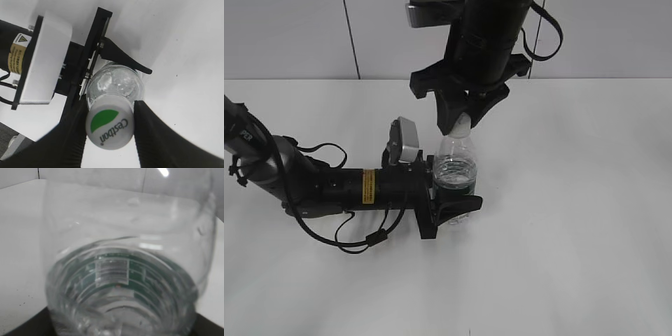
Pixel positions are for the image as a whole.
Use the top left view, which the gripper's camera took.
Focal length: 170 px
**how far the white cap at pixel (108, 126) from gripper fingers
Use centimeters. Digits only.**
1.8

